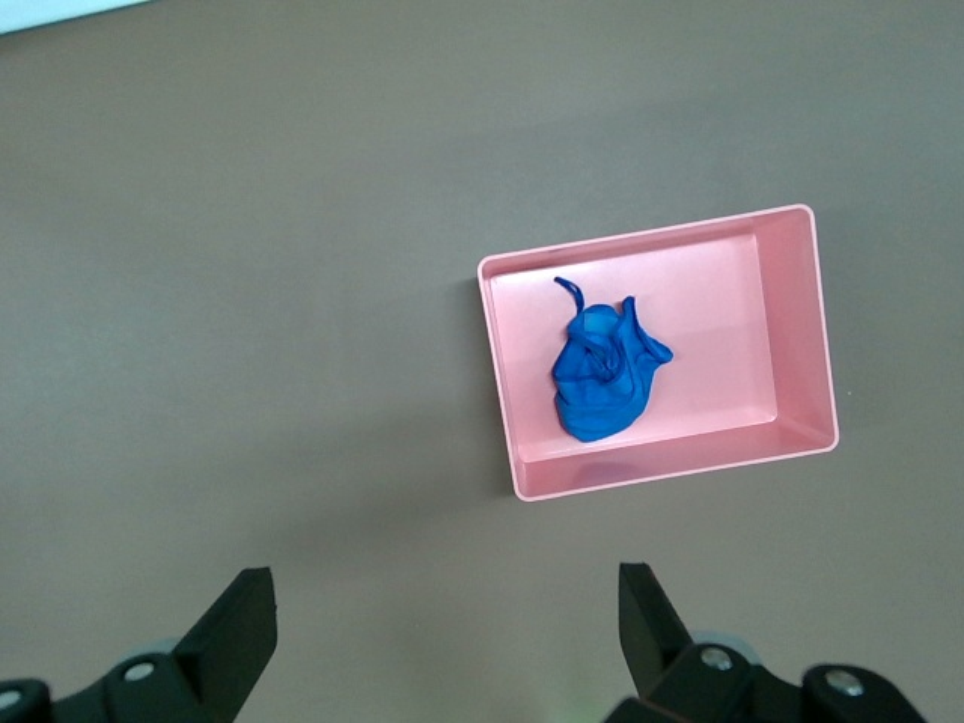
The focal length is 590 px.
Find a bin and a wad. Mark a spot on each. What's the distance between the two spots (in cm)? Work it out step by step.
Bin: pixel (799, 330), depth ≈ 58.8 cm
Wad: pixel (603, 375), depth ≈ 62.8 cm
Gap across the image ≈ 19.7 cm
Depth gap = 62.8 - 58.8 = 4.0 cm
Total distance = √(gap across the image² + depth gap²) = √(19.7² + 4.0²) = 20.1 cm
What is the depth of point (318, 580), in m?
0.682
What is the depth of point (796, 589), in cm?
67.7
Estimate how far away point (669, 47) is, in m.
0.615
